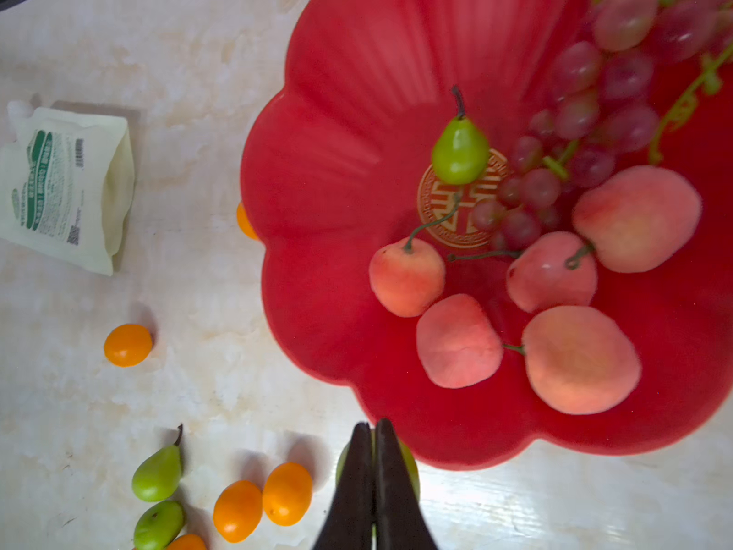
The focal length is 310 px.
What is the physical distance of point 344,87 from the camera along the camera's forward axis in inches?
7.33

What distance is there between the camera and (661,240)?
0.388ft

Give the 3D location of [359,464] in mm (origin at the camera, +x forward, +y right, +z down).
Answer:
(76, -2, 43)

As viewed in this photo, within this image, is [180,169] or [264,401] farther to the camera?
[180,169]

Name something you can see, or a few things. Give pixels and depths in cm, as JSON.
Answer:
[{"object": "green label", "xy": [41, 184], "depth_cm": 31.3}, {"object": "red flower-shaped fruit bowl", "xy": [350, 142], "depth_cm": 20.0}, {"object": "green pear", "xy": [460, 152], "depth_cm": 15.9}]

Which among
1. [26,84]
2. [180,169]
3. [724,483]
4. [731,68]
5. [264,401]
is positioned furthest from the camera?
[26,84]

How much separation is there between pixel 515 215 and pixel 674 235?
5.9cm

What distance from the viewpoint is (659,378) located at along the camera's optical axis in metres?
0.120

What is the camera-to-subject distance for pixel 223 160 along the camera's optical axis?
0.253 m

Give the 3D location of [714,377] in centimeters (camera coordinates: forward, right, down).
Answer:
(11.1, 12.8, 3.5)

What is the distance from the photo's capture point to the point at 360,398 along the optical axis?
0.160 m

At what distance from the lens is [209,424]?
0.849ft

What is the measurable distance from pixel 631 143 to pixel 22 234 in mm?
513

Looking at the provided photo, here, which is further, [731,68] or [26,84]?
[26,84]

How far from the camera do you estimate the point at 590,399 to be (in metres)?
0.118

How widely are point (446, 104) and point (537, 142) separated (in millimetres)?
63

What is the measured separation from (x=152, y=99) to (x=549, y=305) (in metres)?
0.353

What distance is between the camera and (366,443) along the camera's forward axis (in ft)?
0.273
